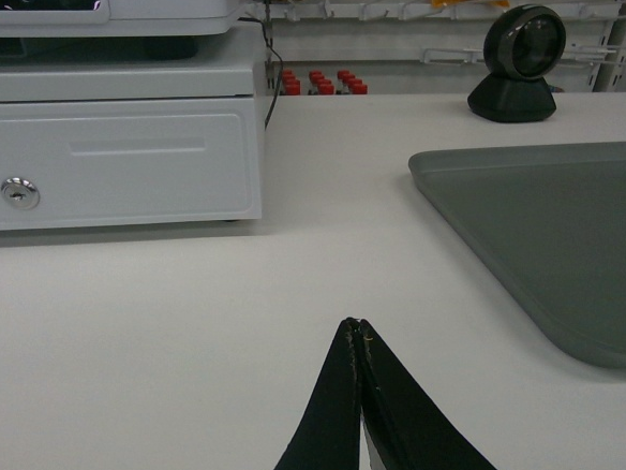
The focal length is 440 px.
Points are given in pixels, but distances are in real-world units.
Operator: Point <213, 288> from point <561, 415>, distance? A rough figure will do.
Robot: 18 cm
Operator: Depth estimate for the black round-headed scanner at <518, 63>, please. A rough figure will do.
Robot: 55 cm
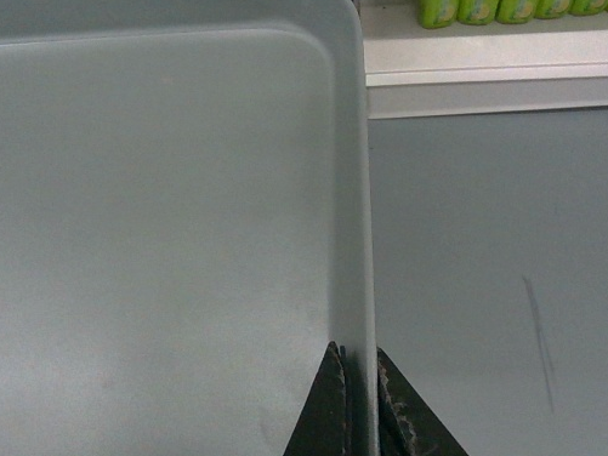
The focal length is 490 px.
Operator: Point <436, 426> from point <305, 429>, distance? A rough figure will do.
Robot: 2 cm
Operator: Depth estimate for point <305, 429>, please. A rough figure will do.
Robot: 7 cm
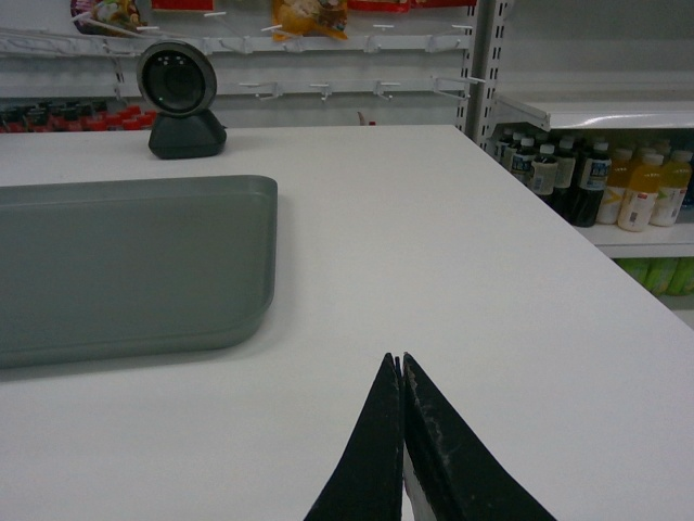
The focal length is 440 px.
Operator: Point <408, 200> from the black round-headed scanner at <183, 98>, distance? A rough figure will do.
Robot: 33 cm
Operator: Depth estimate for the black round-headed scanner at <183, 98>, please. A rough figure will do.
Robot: 55 cm
